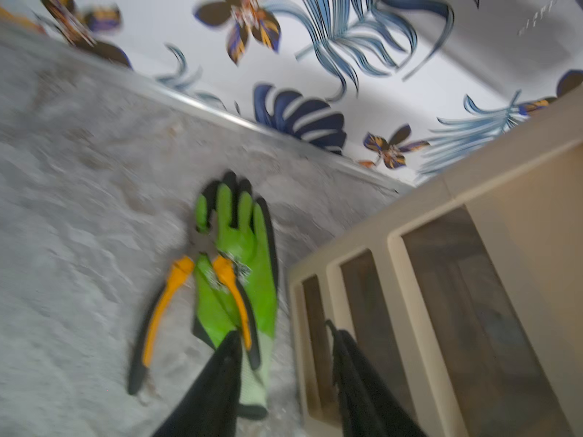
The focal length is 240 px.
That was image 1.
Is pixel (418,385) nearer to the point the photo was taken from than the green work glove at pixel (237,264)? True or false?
True

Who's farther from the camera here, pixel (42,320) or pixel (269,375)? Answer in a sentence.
The farther one is pixel (269,375).

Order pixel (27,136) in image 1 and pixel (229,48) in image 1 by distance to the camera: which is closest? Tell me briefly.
Pixel (27,136) in image 1.

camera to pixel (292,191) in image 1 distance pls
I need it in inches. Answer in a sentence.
It's 14.6 inches away.

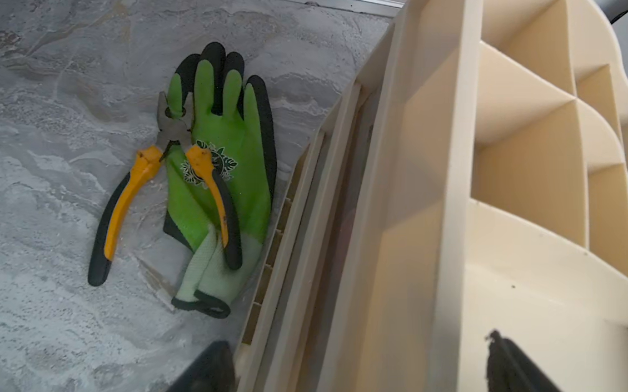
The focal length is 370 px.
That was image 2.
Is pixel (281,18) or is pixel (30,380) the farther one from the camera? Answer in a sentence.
Pixel (281,18) is the farther one.

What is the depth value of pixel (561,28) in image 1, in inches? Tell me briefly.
Close to 11.8 inches.

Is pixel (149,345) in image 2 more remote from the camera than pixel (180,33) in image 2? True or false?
False

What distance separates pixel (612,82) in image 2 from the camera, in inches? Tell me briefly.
Maybe 6.4 inches.

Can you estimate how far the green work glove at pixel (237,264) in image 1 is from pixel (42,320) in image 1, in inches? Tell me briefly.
Approximately 6.4 inches.

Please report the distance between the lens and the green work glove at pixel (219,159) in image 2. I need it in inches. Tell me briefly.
Estimated at 14.2 inches.

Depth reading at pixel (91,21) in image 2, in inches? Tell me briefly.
Approximately 14.4 inches.

